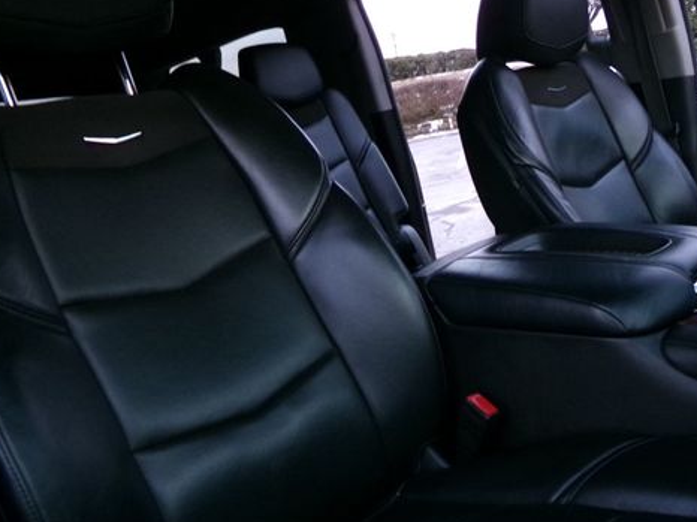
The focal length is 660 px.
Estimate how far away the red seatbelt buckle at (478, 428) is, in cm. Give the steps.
Edge pixels: (479, 391), (473, 456)
True size ≈ 8.8 cm
Size in the image = √((479 - 473)² + (456 - 391)²) = 65 px
Distance = focal length × true size / size in the image = 660 × 8.8 / 65 = 89.4 cm
